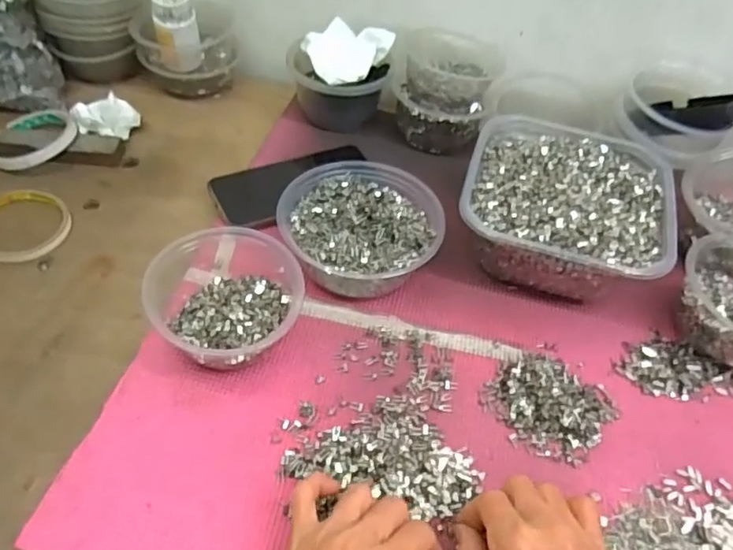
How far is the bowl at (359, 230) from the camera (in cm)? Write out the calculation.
Endpoints: (276, 224), (445, 224)
True span ≈ 14.8 cm
Span in pixels = 445 − 276 = 169 px
Focal length ≈ 580 px
Depth = focal length × true span / span in pixels = 580 × 14.8 / 169 = 50.8 cm
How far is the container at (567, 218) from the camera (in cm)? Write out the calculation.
Endpoints: (458, 208), (676, 208)
True span ≈ 19.9 cm
Span in pixels = 676 − 458 = 218 px
Depth = focal length × true span / span in pixels = 580 × 19.9 / 218 = 52.9 cm
